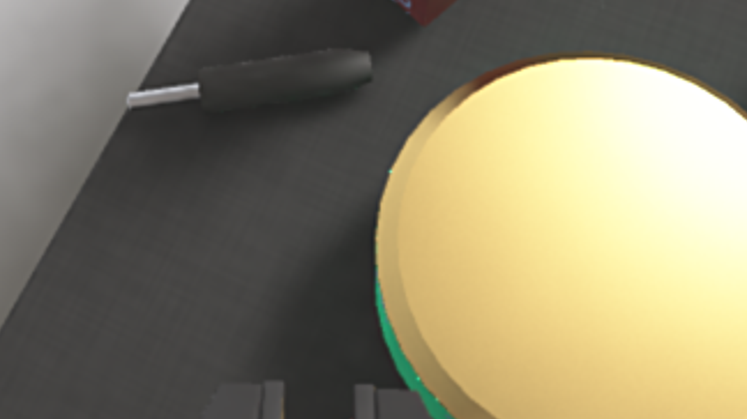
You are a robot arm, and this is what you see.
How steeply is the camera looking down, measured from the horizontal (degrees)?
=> 73
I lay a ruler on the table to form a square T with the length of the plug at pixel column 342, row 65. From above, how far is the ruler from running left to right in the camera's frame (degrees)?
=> 81
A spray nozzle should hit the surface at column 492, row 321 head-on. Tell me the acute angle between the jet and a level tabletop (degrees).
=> 90
